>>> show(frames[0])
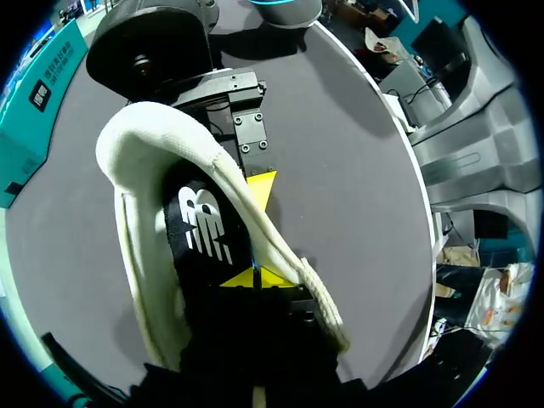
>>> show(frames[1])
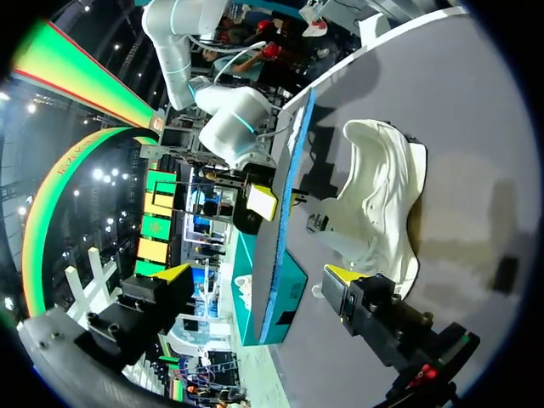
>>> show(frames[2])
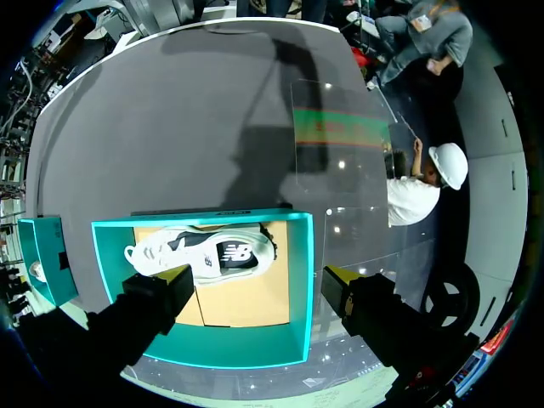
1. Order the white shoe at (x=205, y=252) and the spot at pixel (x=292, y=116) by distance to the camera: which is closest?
The white shoe at (x=205, y=252)
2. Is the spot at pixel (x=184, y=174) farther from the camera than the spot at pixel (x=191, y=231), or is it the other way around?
The spot at pixel (x=184, y=174)
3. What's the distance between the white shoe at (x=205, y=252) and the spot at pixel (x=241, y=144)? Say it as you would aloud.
Twenty-three centimetres
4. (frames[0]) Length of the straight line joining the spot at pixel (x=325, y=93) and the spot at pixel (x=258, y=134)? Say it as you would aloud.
Eighteen centimetres
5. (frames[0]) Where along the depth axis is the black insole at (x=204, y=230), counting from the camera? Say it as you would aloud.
Eleven centimetres
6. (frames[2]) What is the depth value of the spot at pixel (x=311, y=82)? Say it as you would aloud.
Thirty-eight centimetres
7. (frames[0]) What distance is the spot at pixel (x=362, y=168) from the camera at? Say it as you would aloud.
Twenty-one centimetres
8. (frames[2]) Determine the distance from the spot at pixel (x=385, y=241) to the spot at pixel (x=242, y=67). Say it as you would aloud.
Fifty-nine centimetres
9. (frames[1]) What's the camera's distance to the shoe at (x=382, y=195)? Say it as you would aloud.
Sixteen centimetres
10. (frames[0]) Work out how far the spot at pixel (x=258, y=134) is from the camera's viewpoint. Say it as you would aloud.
Eleven centimetres
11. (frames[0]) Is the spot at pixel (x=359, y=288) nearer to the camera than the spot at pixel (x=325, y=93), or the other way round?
The spot at pixel (x=359, y=288)
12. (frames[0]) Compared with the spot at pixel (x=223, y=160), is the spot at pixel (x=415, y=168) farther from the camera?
Yes
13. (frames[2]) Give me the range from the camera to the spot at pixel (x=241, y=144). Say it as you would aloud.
Thirty-six centimetres
